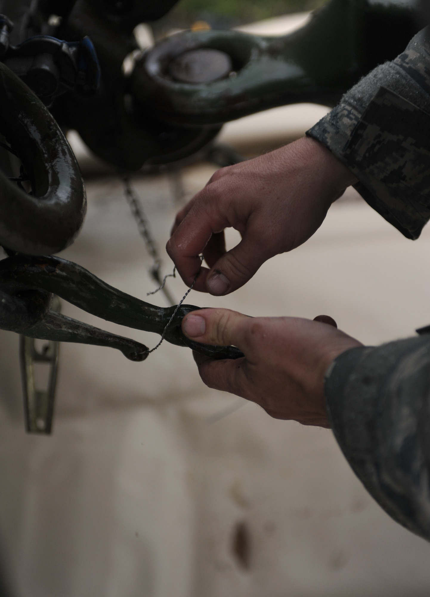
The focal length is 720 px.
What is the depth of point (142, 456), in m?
0.716
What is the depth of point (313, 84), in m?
0.696
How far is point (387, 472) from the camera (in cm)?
42.1
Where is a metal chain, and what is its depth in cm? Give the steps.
Position in the image: (147, 239)
Opposite edges: (125, 175), (172, 305)
Span in pixels = √((172 - 125)² + (305 - 175)²) = 138 px
True span ≈ 15.1 cm
Distance from the camera = focal length · true span / span in pixels = 720 · 15.1 / 138 = 78.8 cm
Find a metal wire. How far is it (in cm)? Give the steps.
Position in the image: (176, 309)
Opposite edges: (149, 354), (202, 255)
Span in pixels = √((202 - 149)² + (354 - 255)²) = 112 px
True span ≈ 8.4 cm
Distance from the camera = focal length · true span / span in pixels = 720 · 8.4 / 112 = 54.0 cm
